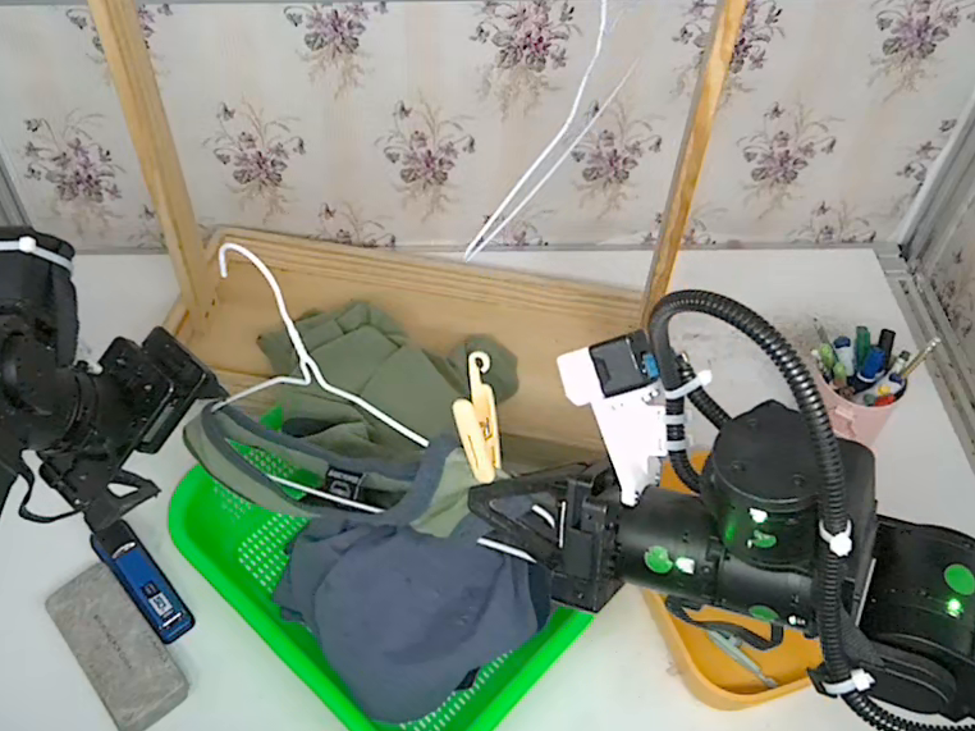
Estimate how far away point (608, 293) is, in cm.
112.9
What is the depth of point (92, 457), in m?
0.61
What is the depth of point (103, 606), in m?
0.89
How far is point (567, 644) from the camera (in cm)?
80.2
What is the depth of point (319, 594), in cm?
82.2
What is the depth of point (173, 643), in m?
0.90
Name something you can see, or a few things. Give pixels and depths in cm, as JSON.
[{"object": "blue black handheld device", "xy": [172, 624], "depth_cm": 88.3}, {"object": "grey sponge block", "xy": [138, 679], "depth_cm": 84.2}]
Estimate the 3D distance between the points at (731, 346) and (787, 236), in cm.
23.6
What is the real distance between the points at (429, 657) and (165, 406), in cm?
33.5
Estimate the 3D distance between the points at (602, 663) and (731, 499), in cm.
51.6
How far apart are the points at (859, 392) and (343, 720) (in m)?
0.60
